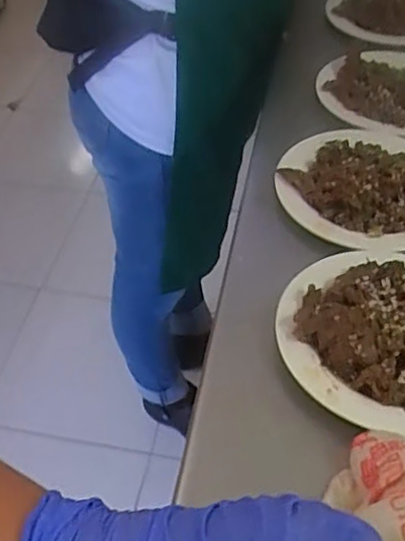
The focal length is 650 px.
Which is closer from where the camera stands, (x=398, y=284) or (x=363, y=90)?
(x=398, y=284)

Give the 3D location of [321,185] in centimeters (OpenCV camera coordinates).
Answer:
(9.5, -6.8, 51.6)

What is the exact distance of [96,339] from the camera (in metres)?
1.676

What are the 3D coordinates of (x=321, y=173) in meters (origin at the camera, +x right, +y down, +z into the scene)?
(0.097, -0.079, 0.527)

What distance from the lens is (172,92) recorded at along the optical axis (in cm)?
74.8

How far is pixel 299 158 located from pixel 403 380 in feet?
0.770

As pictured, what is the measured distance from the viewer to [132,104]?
763 millimetres

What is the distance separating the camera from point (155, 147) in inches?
31.28

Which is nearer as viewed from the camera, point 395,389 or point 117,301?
point 395,389

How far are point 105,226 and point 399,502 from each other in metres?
1.633

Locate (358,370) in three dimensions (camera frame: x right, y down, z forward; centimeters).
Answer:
(9.5, 6.1, 40.1)

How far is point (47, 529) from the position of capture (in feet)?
0.698

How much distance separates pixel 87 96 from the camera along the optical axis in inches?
30.49

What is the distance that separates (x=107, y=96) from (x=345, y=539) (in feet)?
2.133

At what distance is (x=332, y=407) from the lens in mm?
388

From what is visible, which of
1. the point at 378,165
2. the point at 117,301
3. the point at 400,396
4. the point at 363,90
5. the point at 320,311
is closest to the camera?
the point at 400,396

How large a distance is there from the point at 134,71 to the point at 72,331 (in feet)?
3.474

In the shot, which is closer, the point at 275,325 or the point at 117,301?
the point at 275,325

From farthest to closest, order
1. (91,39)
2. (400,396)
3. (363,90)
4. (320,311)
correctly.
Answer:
1. (91,39)
2. (363,90)
3. (320,311)
4. (400,396)

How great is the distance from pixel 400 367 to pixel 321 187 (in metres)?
0.175

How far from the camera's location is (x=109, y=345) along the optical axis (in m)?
1.664

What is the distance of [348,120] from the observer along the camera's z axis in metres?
0.606

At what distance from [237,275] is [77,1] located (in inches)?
19.37
